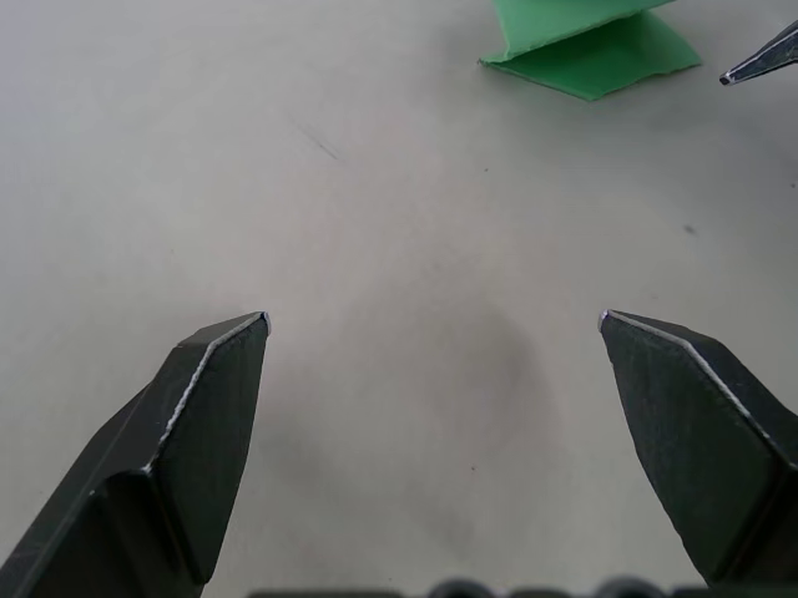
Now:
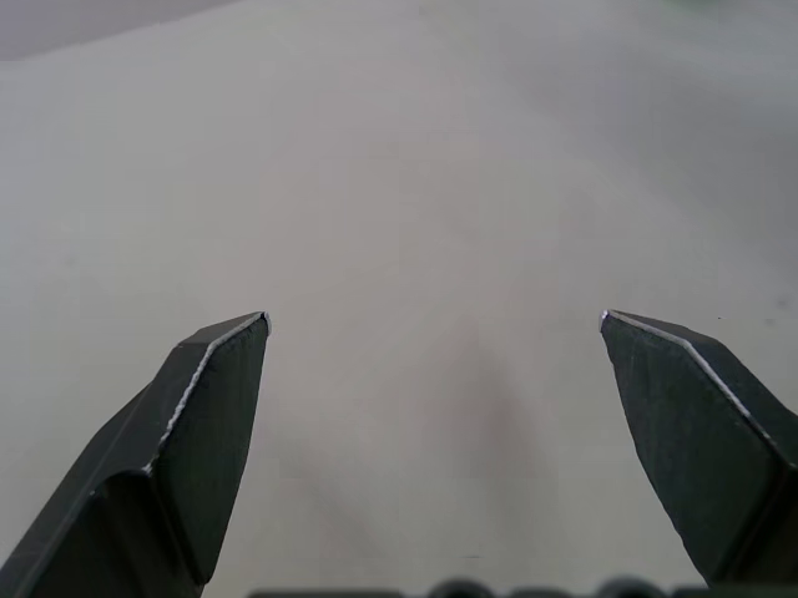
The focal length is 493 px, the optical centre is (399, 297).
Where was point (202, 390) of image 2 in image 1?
on the gripper
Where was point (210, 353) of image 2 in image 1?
on the gripper
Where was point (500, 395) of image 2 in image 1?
[383, 349]
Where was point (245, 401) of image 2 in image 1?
on the gripper
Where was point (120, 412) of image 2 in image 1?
on the gripper
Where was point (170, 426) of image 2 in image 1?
on the gripper
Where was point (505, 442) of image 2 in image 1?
[385, 406]
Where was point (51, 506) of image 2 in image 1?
on the gripper
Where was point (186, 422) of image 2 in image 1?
on the gripper
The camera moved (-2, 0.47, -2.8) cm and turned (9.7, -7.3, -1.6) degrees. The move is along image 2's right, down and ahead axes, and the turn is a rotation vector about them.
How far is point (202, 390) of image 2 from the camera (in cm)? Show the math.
In image 1: it moves with the camera, so can't triangulate
Depth by eye ≈ 6.8 cm
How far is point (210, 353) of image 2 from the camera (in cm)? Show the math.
In image 1: it moves with the camera, so can't triangulate
Depth by eye ≈ 7.2 cm
